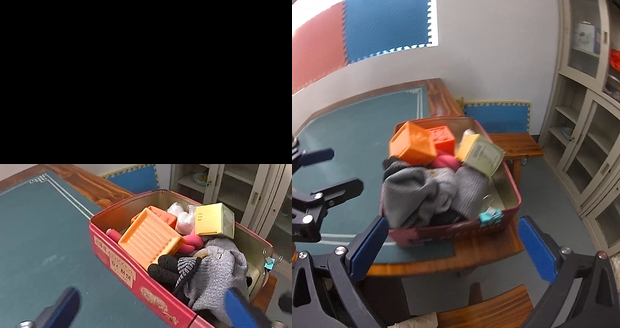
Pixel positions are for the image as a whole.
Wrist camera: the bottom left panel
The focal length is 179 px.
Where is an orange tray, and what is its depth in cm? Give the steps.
Pixel: (149, 237)
Edge pixels: (129, 255), (166, 223)
Apparent span = √((166 − 129)² + (255 − 223)²) = 49 px
Physical span ≈ 5.4 cm
Distance = focal length × physical span ÷ apparent span = 179 × 5.4 ÷ 49 = 19.7 cm
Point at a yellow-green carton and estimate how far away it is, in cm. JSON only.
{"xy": [213, 219], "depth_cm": 23.7}
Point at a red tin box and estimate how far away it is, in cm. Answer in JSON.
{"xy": [118, 251], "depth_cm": 21.6}
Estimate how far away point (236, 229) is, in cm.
26.9
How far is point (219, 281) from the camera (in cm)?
14.3
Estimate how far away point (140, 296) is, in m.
0.220
